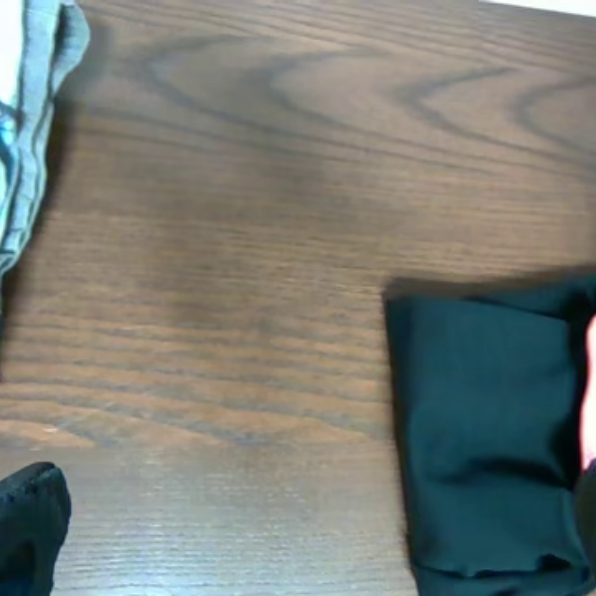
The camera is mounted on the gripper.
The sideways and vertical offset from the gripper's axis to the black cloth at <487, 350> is 10.0 cm right and 10.3 cm down.
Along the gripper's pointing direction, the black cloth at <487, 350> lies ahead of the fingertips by 21.4 cm.
